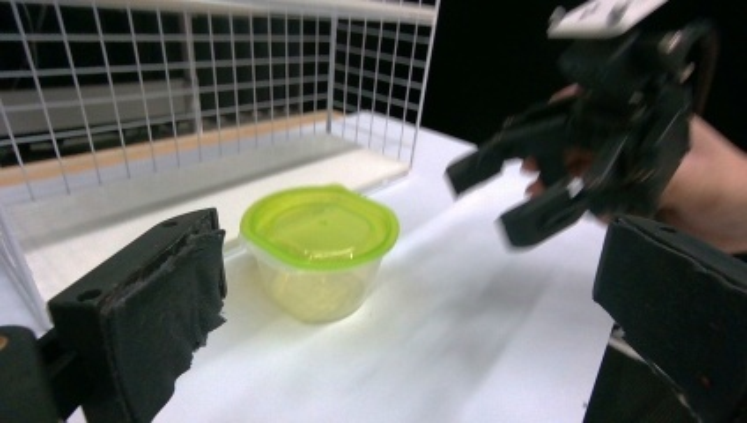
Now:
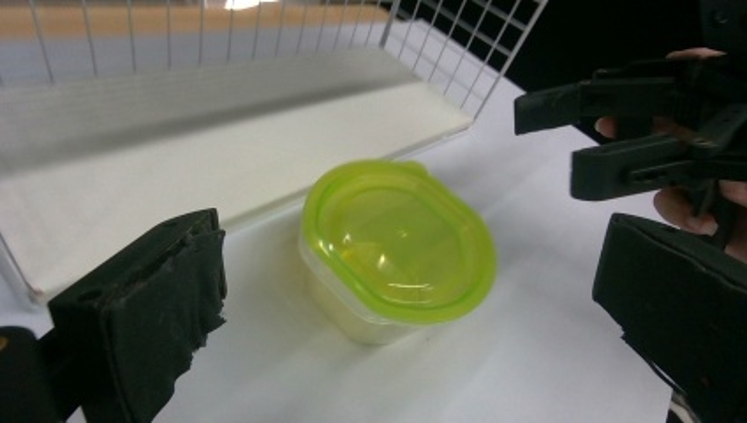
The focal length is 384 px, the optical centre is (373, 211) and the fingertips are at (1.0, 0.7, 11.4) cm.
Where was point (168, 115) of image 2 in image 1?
[153, 199]
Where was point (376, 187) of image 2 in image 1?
[301, 205]
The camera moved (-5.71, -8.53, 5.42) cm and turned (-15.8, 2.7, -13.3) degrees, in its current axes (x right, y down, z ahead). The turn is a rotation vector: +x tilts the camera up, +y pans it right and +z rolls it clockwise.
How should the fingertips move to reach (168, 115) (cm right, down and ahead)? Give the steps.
Match in image 1: (153, 199)
Lens distortion: small
Without the rotation = (153, 199) rotated by (15.8, -2.7, 13.3) degrees = (135, 29)
Parallax in y = 29 - 115 = -86 px
Pixels from centre = 29 - 211 = -182 px
Depth = (focal length * move down - pixels from centre * move ahead) / parallax = (384 * (-8.53) - (-182) * 5.42) / (-86) = (-3275.52 - (-986.44)) / (-86) = -2289.08 / (-86) = 26.6 cm
Right of the camera: about -14.4 cm
Down from the camera: about -6.7 cm
Offset = (right, down, depth) - fingertips = (-14.4, -6.7, 26.6) - (1.0, 0.7, 11.4) = (-15.4, -7.4, 15.2) cm
Between the fingers? no
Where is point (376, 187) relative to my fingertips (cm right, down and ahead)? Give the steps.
Match in image 1: (301, 205)
Lens distortion: small
Without the rotation = (301, 205) rotated by (15.8, -2.7, 13.3) degrees = (294, 76)
Parallax in y = 76 - 187 = -111 px
Pixels from centre = 76 - 211 = -135 px
Depth = (focal length * move down - pixels from centre * move ahead) / parallax = (384 * (-8.53) - (-135) * 5.42) / (-111) = (-3275.52 - (-731.7)) / (-111) = -2543.82 / (-111) = 22.9 cm
Right of the camera = (x - centre x) * depth / focal length = (376 - 373) * 22.9 / 384 = 0.2 cm
Down from the camera = (y - centre y) * depth / focal length = (187 - 211) * 22.9 / 384 = -1.4 cm
Offset = (right, down, depth) - fingertips = (0.2, -1.4, 22.9) - (1.0, 0.7, 11.4) = (-0.8, -2.1, 11.5) cm
Between the fingers? no
